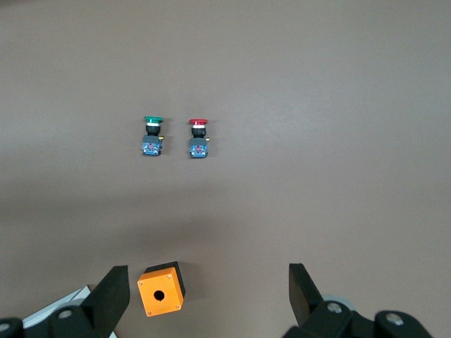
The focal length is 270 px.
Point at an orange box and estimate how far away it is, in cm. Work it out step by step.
Location: (160, 284)
Edges: (155, 265), (167, 312)
Size in pixels = √((167 − 155)² + (312 − 265)²) = 49 px
Actual size ≈ 9.8 cm
Distance = focal length × actual size ÷ size in pixels = 270 × 9.8 ÷ 49 = 54.0 cm
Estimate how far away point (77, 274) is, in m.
0.606
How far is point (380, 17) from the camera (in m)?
0.552
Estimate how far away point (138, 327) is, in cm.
61.5
